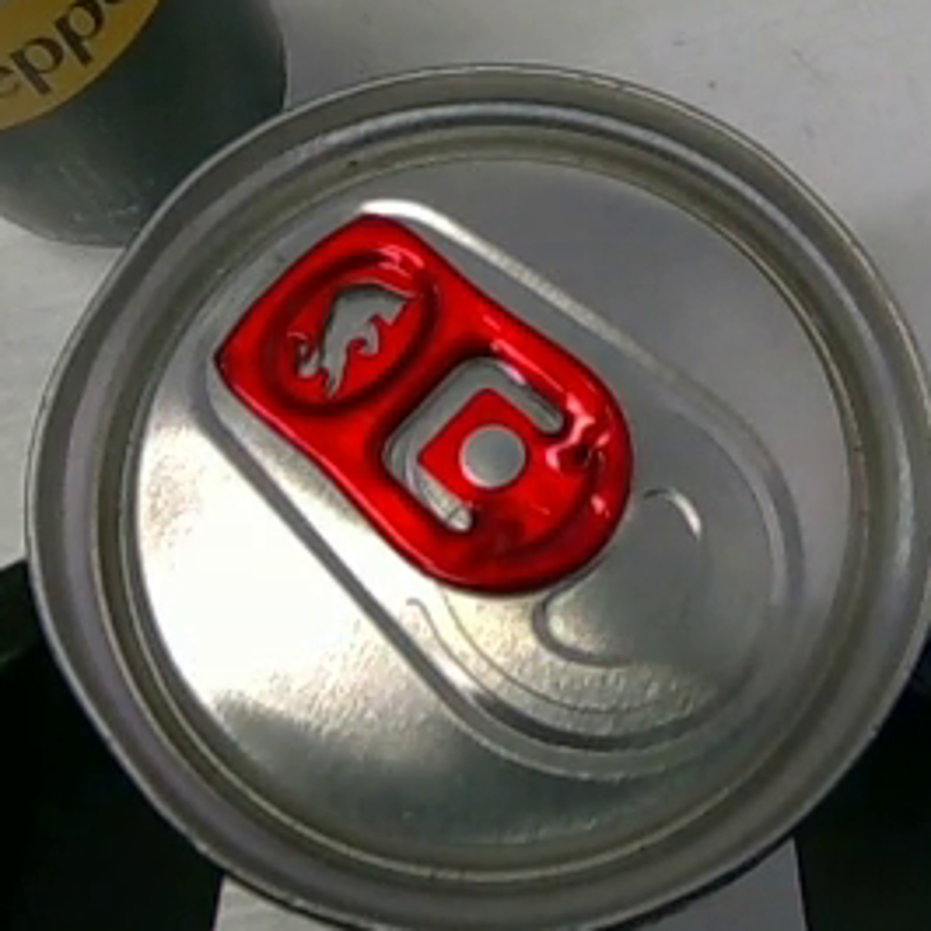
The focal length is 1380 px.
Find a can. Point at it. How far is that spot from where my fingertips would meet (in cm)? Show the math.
Where the fingertips would meet: pixel (528, 469), depth ≈ 14.9 cm
Can: pixel (491, 498), depth ≈ 8.6 cm
Ahead = object depth − fingertip depth = 8.6 − 14.9 = -6.3 cm
Right of the fingertips ≈ 0.0 cm
Down from the fingertips ≈ -0.6 cm
Total distance = √(ahead² + right² + down²) = √((-6.3)² + 0.0² + (-0.6)²) = 6.3 cm
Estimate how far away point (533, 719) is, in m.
0.083
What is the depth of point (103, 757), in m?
0.090
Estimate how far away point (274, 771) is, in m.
0.083
